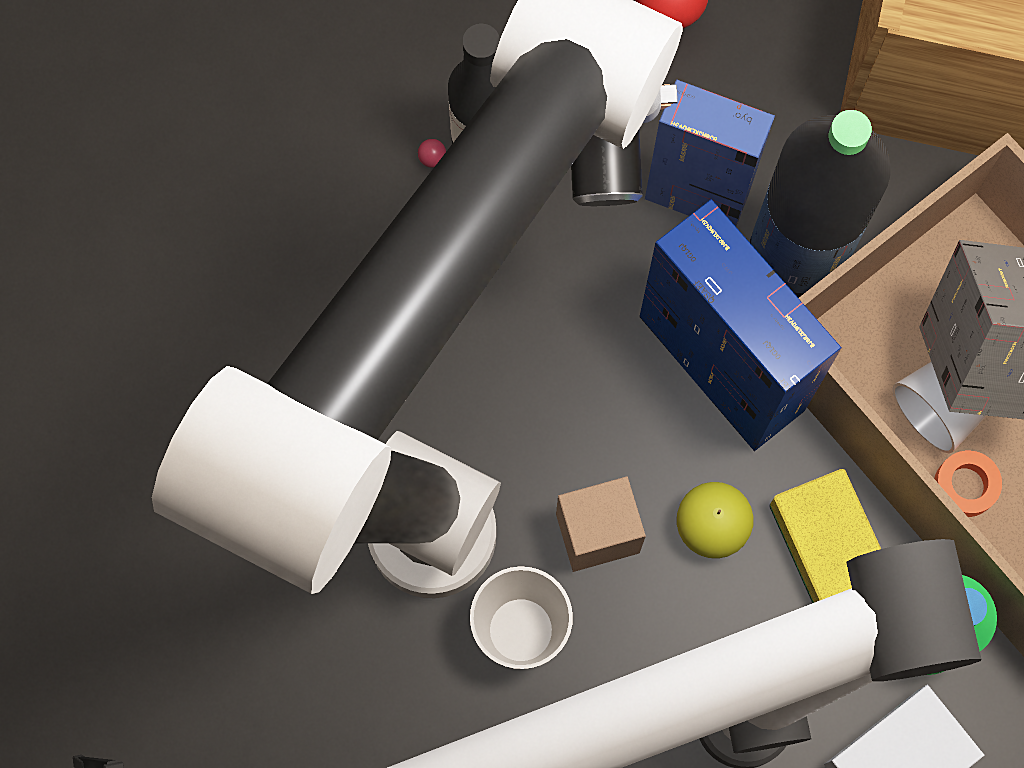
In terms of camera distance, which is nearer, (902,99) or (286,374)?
(286,374)

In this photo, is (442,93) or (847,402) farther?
(442,93)

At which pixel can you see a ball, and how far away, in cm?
(431,152), 178.3 cm

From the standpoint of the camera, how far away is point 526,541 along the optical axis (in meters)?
1.717

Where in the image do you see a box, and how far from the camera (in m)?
[706,152], 1.643 m

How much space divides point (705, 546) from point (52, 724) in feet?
1.889

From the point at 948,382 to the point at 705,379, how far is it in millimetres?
216

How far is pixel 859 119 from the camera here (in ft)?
4.872

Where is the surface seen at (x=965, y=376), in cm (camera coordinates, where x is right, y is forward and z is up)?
(36.4, 158.2, 0.6)

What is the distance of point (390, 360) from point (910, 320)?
2.777 ft

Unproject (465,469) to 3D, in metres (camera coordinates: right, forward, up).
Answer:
(-0.037, 1.565, -0.068)

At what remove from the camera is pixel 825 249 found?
63.77 inches

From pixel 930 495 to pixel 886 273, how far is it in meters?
0.249

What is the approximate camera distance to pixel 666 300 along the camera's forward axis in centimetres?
165.6

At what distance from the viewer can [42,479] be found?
173.1 cm

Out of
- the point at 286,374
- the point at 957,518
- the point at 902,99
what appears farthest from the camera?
the point at 902,99

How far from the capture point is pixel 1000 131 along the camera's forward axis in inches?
68.93

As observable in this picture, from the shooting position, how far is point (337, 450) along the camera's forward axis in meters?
0.976

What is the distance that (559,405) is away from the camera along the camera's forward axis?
174.8 cm
